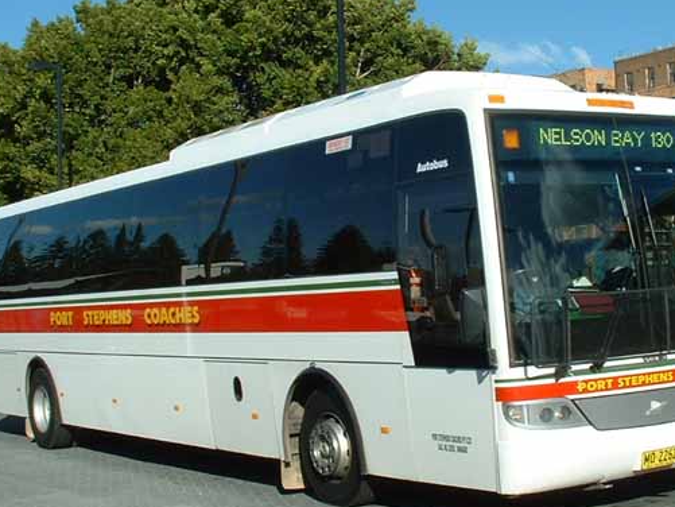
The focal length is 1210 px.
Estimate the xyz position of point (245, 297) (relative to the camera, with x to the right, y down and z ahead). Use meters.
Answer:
(-0.91, 0.44, 12.05)

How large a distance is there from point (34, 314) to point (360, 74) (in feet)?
63.9

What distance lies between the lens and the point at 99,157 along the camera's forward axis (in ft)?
111

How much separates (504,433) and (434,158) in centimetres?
226

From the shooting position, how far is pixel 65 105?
34.3 meters

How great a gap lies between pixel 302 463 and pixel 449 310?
111 inches

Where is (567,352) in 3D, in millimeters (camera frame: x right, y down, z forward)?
(1697, 730, 8870)

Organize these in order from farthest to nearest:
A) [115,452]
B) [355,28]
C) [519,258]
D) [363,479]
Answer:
[355,28]
[115,452]
[363,479]
[519,258]

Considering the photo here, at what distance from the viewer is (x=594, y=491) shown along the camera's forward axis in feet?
35.9

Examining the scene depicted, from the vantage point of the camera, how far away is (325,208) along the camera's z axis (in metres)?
10.9

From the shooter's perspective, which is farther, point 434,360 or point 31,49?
point 31,49

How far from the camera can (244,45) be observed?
33620mm

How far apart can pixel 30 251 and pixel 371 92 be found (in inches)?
322

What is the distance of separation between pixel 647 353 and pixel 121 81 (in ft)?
91.2

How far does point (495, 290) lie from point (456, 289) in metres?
0.49

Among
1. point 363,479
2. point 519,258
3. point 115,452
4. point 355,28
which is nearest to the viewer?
point 519,258

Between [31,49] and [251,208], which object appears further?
[31,49]

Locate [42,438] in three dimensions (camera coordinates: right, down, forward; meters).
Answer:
(-4.25, 2.67, 17.40)

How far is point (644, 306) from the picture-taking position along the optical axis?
9303mm

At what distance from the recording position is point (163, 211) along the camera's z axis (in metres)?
13.7

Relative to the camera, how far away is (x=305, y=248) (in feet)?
36.4

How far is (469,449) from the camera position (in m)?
9.12

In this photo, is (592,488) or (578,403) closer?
(578,403)
